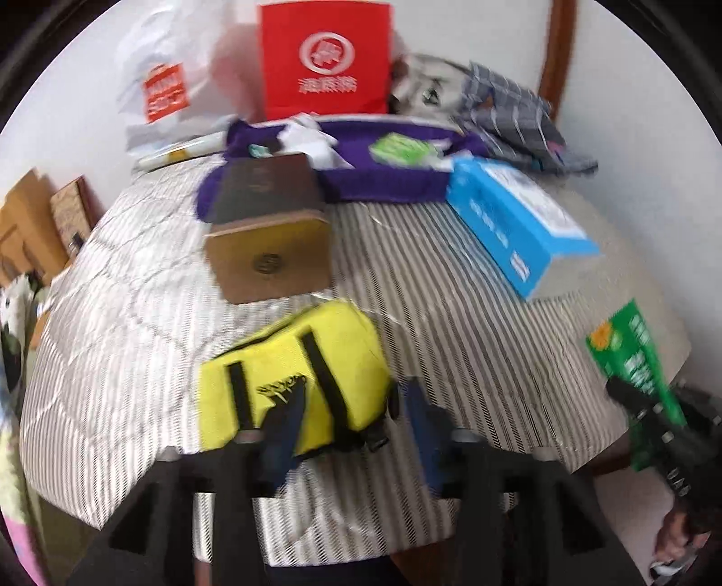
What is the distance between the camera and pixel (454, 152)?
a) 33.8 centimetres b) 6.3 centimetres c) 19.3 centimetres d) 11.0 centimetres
a
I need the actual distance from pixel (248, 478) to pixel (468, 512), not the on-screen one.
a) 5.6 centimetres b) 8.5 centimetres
a
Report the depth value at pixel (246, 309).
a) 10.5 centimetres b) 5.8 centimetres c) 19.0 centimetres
c
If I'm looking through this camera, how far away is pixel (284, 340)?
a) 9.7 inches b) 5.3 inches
b
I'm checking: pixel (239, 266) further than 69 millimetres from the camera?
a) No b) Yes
b
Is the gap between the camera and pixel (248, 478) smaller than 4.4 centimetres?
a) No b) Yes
a
